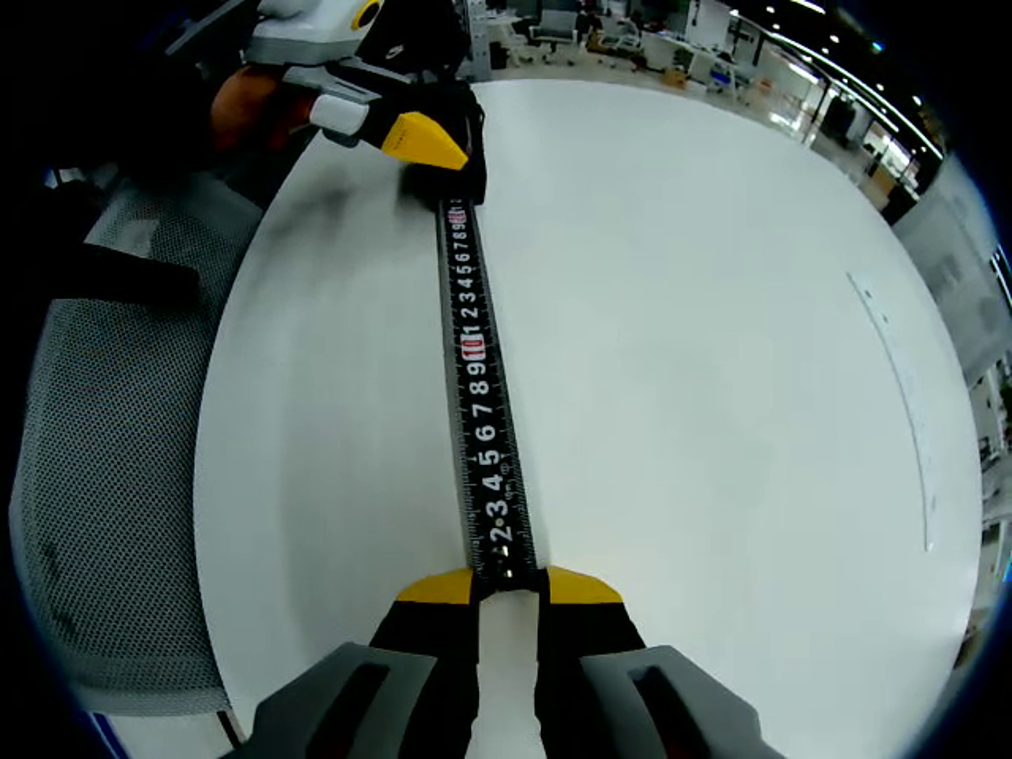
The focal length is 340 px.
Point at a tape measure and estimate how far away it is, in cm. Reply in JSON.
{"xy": [490, 478], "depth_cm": 12.0}
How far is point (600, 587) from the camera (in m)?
0.088
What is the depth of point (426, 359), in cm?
16.1
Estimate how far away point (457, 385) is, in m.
0.135
